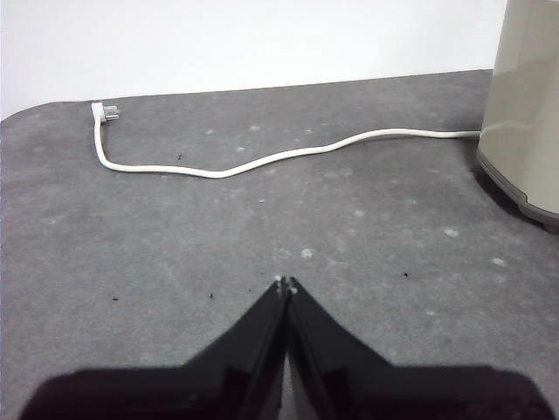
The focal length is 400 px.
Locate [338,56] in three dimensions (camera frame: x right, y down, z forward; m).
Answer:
(0.092, -0.272, 0.702)

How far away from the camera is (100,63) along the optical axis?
2.219 feet

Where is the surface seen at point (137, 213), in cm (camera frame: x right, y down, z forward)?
(-14.7, 0.2, 39.3)

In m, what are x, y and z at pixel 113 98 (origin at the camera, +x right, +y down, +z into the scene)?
(-0.308, -0.200, 0.712)

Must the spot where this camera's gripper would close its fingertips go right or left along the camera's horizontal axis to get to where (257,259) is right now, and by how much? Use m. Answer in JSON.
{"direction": "left", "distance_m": 0.024}

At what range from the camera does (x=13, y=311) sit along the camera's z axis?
292 millimetres

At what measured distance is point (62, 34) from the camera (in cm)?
64.8

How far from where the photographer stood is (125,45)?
0.666m

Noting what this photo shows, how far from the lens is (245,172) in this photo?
452 millimetres

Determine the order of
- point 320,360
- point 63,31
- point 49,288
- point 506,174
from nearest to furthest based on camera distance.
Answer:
point 320,360, point 49,288, point 506,174, point 63,31

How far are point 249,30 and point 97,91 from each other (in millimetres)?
287

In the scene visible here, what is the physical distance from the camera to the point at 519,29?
1.060 ft

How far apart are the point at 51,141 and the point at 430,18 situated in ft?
2.072

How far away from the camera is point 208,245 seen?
13.49 inches

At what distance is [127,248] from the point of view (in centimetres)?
34.6

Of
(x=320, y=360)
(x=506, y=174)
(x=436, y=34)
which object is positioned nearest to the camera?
(x=320, y=360)

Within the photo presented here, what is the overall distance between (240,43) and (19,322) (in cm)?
54.9

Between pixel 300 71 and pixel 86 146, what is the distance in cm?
37.9

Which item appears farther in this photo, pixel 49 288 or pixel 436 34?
pixel 436 34

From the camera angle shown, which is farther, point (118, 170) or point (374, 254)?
point (118, 170)

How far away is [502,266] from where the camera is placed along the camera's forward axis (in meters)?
0.299

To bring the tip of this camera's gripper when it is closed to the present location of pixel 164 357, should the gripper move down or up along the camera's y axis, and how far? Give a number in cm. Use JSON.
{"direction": "down", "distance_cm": 6.6}

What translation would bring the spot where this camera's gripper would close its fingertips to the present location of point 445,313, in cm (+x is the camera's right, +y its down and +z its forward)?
(10.6, 4.2, 13.3)

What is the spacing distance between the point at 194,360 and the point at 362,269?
0.236m

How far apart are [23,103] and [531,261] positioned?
79.4 centimetres

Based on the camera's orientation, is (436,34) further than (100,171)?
Yes

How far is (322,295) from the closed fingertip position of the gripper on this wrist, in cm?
15.9
